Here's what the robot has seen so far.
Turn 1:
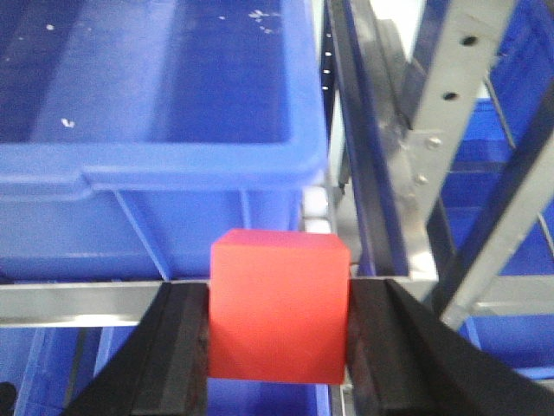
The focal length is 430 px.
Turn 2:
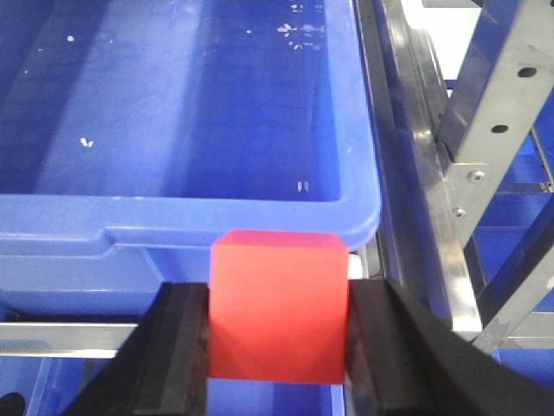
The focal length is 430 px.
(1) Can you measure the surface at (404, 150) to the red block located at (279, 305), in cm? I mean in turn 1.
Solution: 33.0
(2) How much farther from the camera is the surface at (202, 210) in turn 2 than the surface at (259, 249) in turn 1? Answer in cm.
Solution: 8.3
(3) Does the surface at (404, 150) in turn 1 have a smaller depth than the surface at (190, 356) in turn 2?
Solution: no
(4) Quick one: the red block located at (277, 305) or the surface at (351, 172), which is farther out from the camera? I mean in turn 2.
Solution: surface at (351, 172)
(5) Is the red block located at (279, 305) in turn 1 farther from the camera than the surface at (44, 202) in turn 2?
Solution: no
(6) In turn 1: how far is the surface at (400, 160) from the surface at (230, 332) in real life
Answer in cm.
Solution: 32.4
